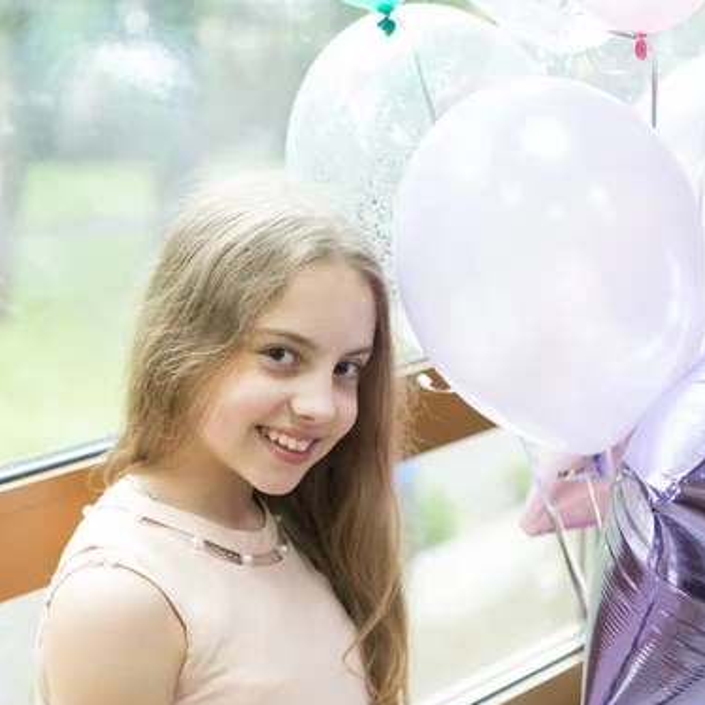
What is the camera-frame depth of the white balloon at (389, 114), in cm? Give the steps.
Edge pixels: (486, 20), (341, 208)
Actual size parallel to the image plane ≈ 26.3 cm
Size in the image = √((486 − 341)² + (208 − 20)²) = 237 px
Focal length ≈ 1240 px
Distance from the camera = focal length × actual size / size in the image = 1240 × 26.3 / 237 = 137.6 cm
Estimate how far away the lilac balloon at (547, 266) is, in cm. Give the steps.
Edge pixels: (550, 76), (550, 449)
Actual size parallel to the image plane ≈ 34.8 cm
Size in the image = 449 − 76 = 373 px
Distance from the camera = focal length × actual size / size in the image = 1240 × 34.8 / 373 = 115.7 cm
